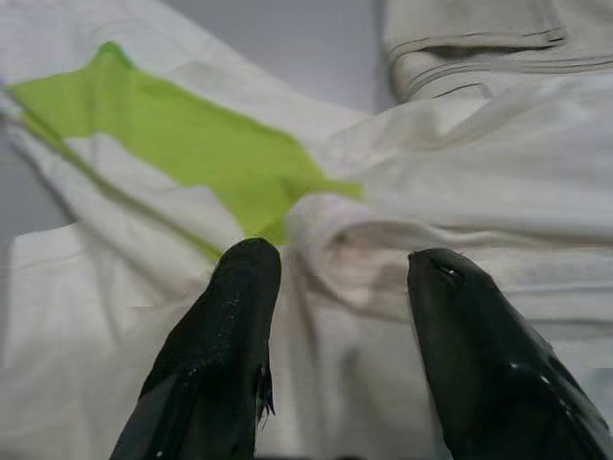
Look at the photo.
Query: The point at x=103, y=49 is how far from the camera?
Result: 22.9 cm
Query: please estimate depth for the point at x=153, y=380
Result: 6.0 cm
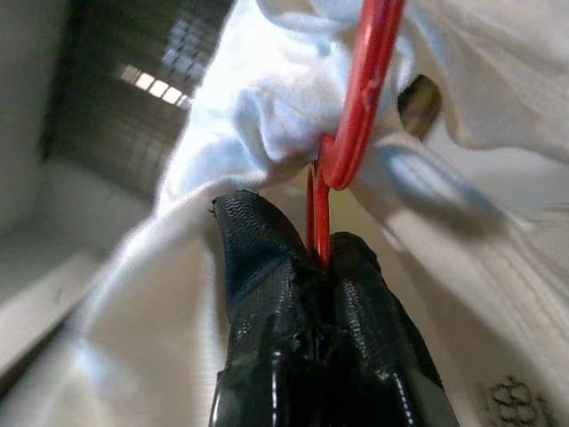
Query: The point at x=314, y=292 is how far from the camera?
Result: 6.9 cm
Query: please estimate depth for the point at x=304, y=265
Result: 7.1 cm
